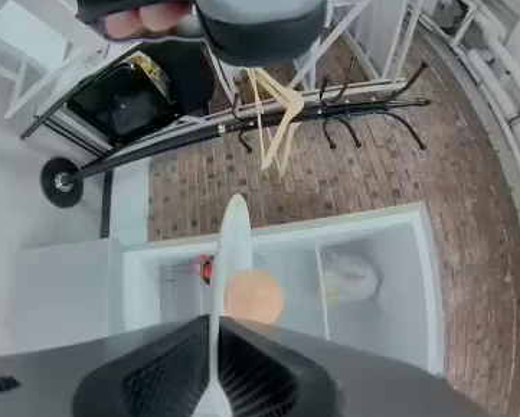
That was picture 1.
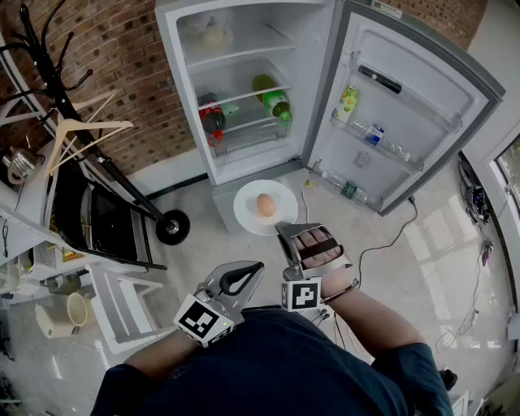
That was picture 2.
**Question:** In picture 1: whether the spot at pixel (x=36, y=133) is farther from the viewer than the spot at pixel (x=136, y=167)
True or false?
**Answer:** false

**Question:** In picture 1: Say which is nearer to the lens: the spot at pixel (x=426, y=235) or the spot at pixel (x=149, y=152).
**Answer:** the spot at pixel (x=426, y=235)

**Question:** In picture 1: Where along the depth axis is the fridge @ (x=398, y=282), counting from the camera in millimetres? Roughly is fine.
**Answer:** approx. 551 mm

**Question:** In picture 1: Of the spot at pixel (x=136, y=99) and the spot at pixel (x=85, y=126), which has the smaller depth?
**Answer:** the spot at pixel (x=136, y=99)

